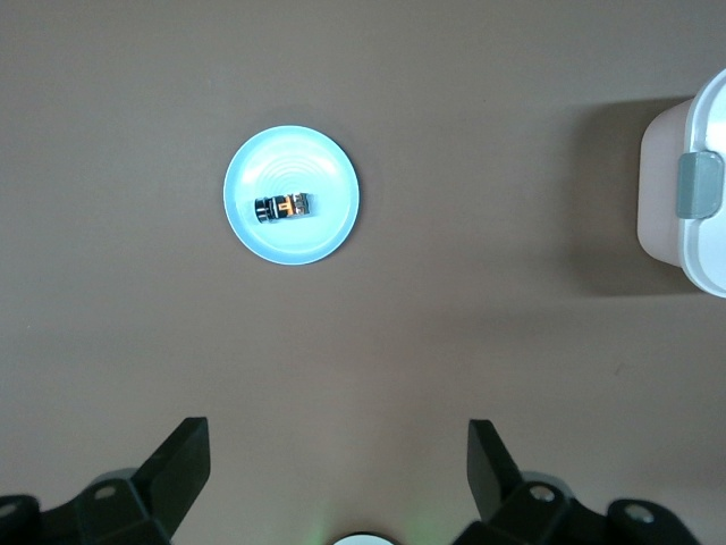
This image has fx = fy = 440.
The camera sees point (141, 487) at a depth of 0.113 m.
From the lens, point (609, 392) is about 0.630 m away.
From where the picture was taken, point (507, 510) is about 0.100 m away.
Of the two, point (318, 443) and point (302, 58), the one nearest the camera is point (302, 58).
Point (292, 275) is at a depth of 0.627 m.
